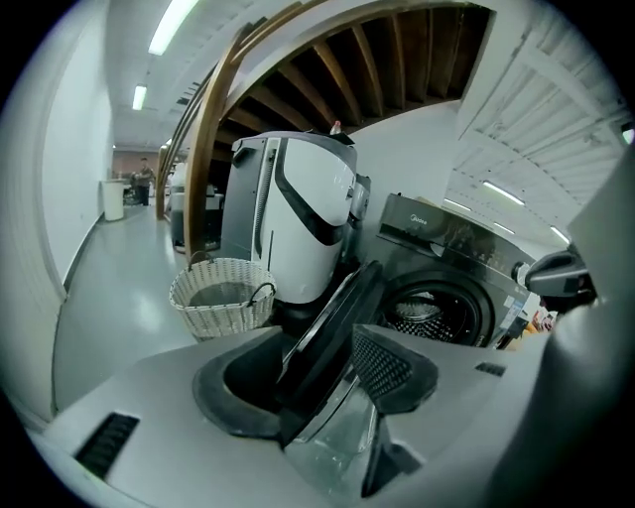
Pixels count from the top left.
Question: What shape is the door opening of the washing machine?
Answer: Round

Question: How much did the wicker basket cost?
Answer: I can't tell the basket's price from the photo.

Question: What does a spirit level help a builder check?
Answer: It helps check whether a surface is perfectly horizontal or vertical.

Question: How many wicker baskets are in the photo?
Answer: There is one wicker basket.

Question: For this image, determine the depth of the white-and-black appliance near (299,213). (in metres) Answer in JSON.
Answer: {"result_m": 0.617}

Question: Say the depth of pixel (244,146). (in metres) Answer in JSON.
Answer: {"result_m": 0.616}

